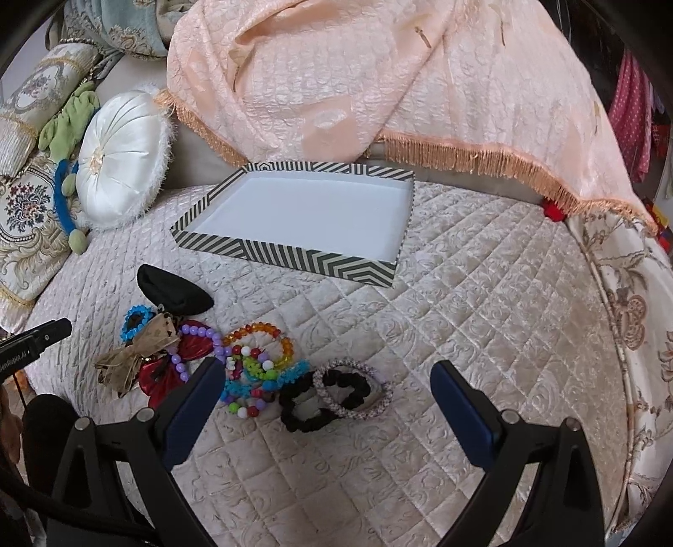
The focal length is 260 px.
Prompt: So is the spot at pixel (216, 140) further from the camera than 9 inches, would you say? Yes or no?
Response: yes

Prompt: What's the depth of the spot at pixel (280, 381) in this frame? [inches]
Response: 7.7 inches

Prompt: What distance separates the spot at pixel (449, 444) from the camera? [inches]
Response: 6.1 inches

